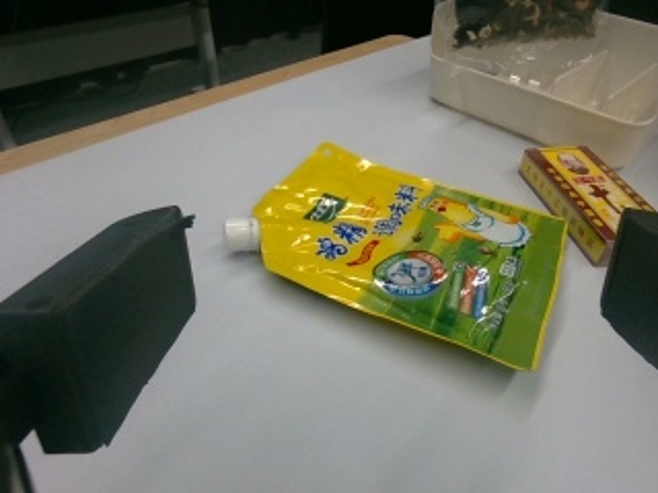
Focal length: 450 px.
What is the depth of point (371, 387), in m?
0.223
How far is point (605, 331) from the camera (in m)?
0.262
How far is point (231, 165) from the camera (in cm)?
36.6
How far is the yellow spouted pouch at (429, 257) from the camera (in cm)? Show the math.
Actual span ≈ 20.1 cm
Edges: (260, 201), (554, 299)
Span in pixels = √((554 − 260)² + (299 − 201)²) = 310 px
Depth = focal length × actual span / span in pixels = 450 × 20.1 / 310 = 29.2 cm
